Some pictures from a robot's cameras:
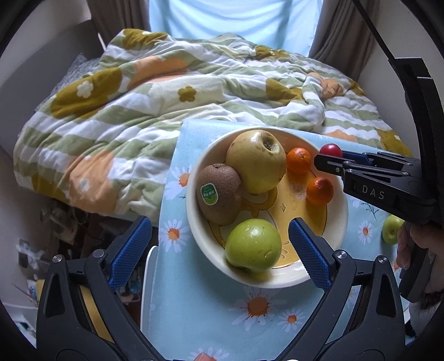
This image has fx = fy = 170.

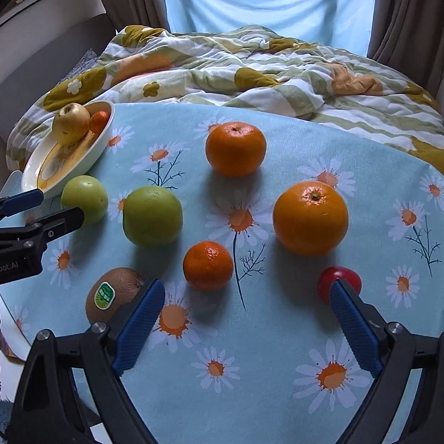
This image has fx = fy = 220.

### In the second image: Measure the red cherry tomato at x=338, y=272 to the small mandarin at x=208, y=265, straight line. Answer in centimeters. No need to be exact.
around 9 cm

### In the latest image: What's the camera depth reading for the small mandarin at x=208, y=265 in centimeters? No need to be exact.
around 15 cm

